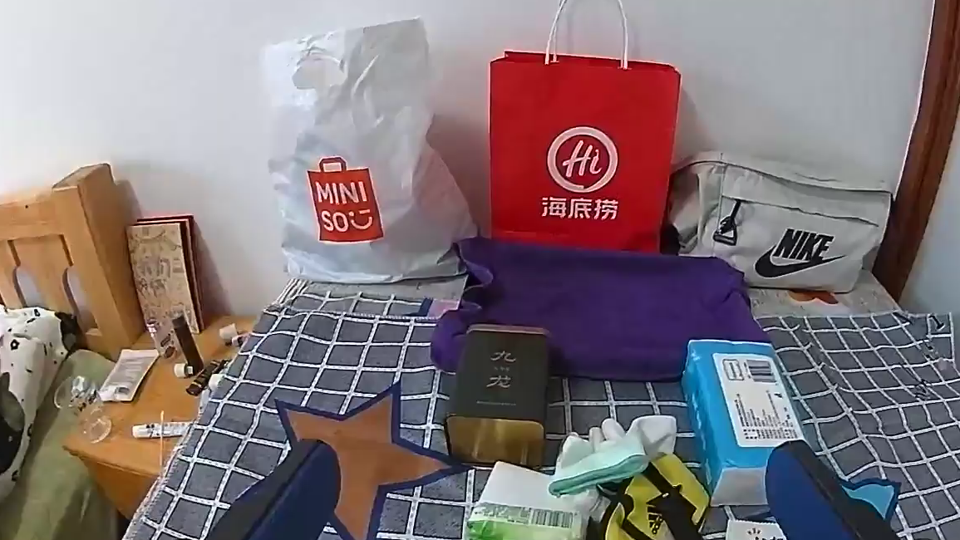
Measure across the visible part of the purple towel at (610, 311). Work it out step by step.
Actual size ≈ 33.6 cm
Endpoints: (460, 304), (753, 319)
Size in pixels = √((753 − 460)² + (319 − 304)²) = 293 px
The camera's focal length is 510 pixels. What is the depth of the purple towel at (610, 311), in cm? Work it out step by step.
Depth = focal length × actual size ÷ size in pixels = 510 × 33.6 ÷ 293 = 58.5 cm
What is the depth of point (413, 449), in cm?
41.9
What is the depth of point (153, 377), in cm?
65.9
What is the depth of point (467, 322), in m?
0.513
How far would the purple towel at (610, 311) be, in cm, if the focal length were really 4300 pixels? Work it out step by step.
Depth = focal length × actual size ÷ size in pixels = 4300 × 33.6 ÷ 293 = 493.1 cm
